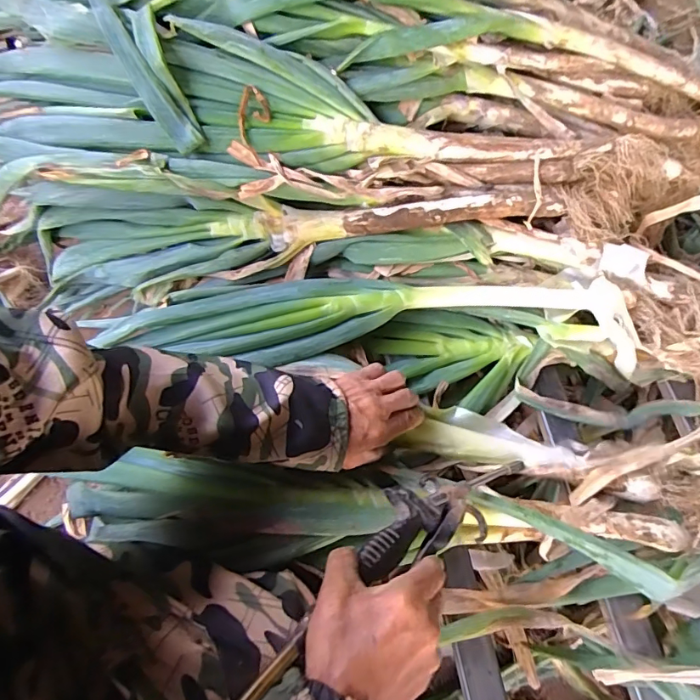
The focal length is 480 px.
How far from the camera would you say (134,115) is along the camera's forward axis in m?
0.522

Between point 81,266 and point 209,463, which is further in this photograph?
point 81,266

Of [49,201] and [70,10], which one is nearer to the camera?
[70,10]

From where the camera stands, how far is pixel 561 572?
513 mm

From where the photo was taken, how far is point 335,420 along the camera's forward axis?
464 mm

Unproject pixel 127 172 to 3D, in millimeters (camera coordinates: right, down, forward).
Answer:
(-238, -189, 510)

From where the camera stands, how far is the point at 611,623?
49.5 centimetres

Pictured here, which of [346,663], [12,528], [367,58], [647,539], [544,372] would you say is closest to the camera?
[346,663]

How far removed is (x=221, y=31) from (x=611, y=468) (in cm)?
62.5

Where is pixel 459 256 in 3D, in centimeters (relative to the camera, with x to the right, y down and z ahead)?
(13.5, -11.6, 59.1)

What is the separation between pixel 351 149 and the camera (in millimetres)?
548

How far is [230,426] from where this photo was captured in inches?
16.60

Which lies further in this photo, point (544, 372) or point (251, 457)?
point (544, 372)

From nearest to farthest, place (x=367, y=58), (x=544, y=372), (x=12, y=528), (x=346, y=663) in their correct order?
(x=346, y=663) < (x=12, y=528) < (x=367, y=58) < (x=544, y=372)

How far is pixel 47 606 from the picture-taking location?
38.5cm

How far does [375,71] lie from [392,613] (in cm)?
55.4

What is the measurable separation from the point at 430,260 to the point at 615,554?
368 mm

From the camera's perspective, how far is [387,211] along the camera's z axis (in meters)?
0.575

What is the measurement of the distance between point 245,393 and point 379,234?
10.27 inches

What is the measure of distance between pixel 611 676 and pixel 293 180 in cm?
59.0

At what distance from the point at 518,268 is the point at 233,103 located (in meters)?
0.390

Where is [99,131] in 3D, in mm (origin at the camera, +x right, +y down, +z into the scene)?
(-275, -240, 526)

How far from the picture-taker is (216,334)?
0.570m
